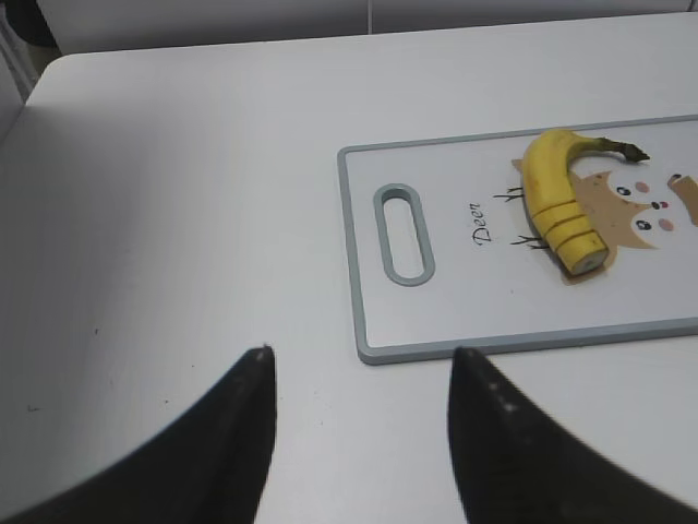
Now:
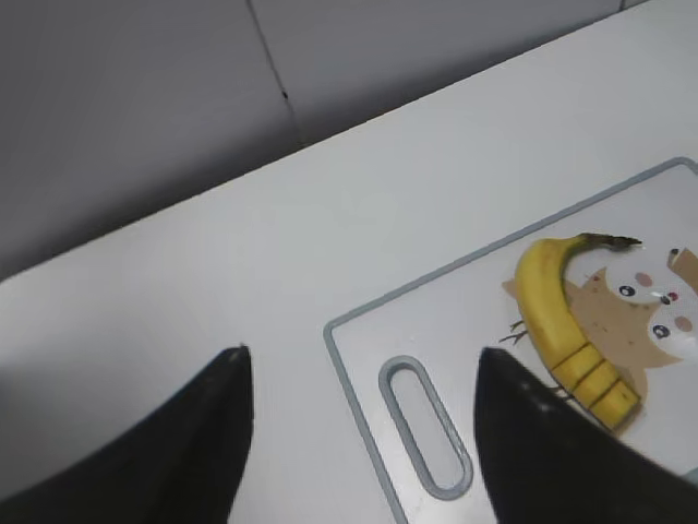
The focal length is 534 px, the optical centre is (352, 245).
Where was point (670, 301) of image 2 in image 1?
[659, 207]
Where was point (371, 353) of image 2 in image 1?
[375, 176]
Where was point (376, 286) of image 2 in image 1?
[398, 137]
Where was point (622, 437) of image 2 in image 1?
on the gripper
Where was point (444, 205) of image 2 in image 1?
[482, 99]
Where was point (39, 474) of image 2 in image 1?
on the gripper
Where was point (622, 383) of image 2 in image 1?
[594, 234]
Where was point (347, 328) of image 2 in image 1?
[360, 155]
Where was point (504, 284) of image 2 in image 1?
[513, 160]
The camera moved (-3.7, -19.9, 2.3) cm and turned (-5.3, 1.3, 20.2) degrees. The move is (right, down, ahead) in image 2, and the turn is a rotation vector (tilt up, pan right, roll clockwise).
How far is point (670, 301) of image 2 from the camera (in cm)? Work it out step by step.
Match in image 1: (659, 207)
Lens distortion: small
With the camera's turn undone = (659, 207) rotated by (5.3, -1.3, -20.2) degrees = (609, 56)
Parallax in y = 56 − 301 = -245 px
Pixels from centre = 56 − 245 = -189 px
Depth = (focal length × move down − pixels from centre × move ahead) ÷ parallax = (534 × (-19.9) − (-189) × 2.3) ÷ (-245) = (-10626.6 − (-434.7)) ÷ (-245) = -10191.9 ÷ (-245) = 41.6 cm
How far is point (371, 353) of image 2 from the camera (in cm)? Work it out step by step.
Match in image 1: (375, 176)
Lens distortion: small
With the camera's turn undone = (375, 176) rotated by (5.3, -1.3, -20.2) degrees = (329, 124)
Parallax in y = 124 − 353 = -229 px
Pixels from centre = 124 − 245 = -121 px
Depth = (focal length × move down − pixels from centre × move ahead) ÷ parallax = (534 × (-19.9) − (-121) × 2.3) ÷ (-229) = (-10626.6 − (-278.3)) ÷ (-229) = -10348.3 ÷ (-229) = 45.2 cm
